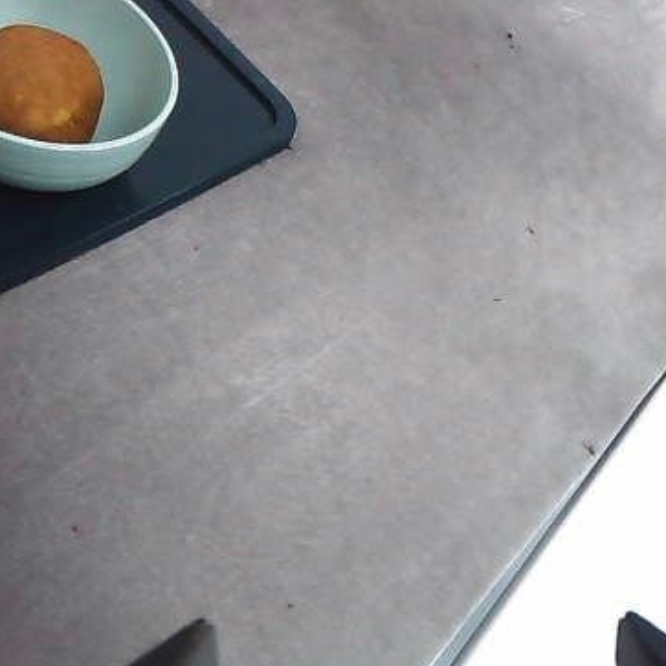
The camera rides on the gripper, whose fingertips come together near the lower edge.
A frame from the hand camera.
Input: Q: in the gripper frame, how should the end effector translate to align with the bowl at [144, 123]?
Output: Shift it 0.131 metres left and 0.072 metres up.
Input: So is the golden oval fruit left of the fingers, or right of them?
Output: The golden oval fruit? left.
Input: To point my fingers straight at the golden oval fruit, up or down in my image?
Output: The answer is up.
